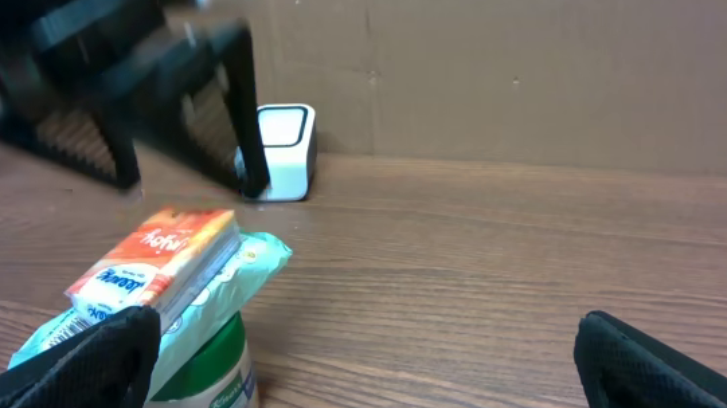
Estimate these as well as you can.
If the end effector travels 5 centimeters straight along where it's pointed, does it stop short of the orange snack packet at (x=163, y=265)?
yes
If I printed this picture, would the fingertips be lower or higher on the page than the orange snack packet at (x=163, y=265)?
In the picture, the fingertips appear lower than the orange snack packet at (x=163, y=265).
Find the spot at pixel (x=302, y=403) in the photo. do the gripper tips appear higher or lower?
The gripper tips are higher in the photo.
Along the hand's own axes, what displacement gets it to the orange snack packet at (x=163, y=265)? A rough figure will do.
Shift 10 centimeters left, 6 centimeters down and 10 centimeters forward.
